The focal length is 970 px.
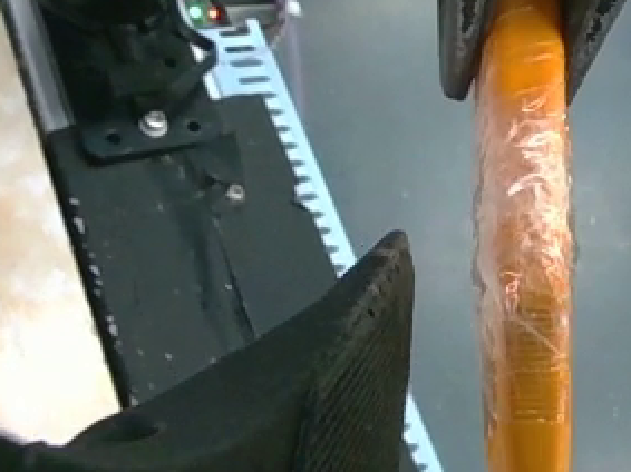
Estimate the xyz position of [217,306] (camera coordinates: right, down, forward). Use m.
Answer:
(-0.044, 0.032, 0.491)

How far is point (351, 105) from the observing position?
57.3cm

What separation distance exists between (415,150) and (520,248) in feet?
1.380

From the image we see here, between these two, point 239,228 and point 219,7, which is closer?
point 239,228

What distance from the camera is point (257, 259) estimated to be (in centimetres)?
50.7

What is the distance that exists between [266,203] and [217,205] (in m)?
0.027

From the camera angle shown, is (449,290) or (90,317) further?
(449,290)

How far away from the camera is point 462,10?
0.560ft

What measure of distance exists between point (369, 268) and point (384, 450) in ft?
0.080

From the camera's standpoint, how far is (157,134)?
51.3 cm

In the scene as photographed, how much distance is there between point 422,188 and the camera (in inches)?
22.28

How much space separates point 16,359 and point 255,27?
22.7cm

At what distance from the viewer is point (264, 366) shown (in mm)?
97

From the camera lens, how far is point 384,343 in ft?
0.358

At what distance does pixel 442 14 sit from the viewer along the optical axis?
179mm

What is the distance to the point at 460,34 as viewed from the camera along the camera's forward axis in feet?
0.580

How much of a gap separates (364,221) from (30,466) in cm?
50.1

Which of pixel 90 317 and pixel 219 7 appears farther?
pixel 219 7

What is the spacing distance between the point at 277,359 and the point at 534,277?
73mm

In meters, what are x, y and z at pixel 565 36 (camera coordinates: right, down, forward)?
(0.047, -0.037, 0.175)

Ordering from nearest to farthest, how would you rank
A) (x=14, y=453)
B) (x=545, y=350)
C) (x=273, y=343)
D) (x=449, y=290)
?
(x=14, y=453) → (x=273, y=343) → (x=545, y=350) → (x=449, y=290)

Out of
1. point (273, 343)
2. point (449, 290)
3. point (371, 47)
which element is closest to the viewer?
point (273, 343)

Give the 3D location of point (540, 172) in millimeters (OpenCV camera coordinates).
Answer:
(39, -11, 164)
